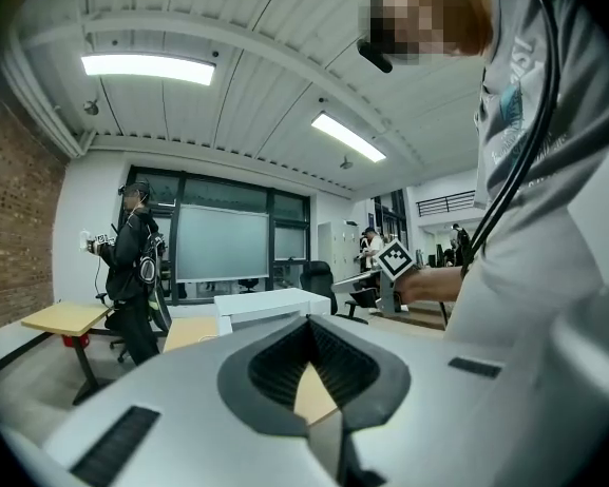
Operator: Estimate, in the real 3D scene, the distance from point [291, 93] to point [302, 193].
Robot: 2.27m.
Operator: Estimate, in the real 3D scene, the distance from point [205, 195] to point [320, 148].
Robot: 2.15m.
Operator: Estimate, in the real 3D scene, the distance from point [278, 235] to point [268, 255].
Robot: 0.46m.
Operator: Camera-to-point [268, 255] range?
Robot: 3.07m.
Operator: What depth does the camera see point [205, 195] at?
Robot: 2.52m.
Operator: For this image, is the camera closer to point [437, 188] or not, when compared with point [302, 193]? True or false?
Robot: False.
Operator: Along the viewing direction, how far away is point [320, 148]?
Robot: 2.29m.
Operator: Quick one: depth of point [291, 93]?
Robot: 1.30m.
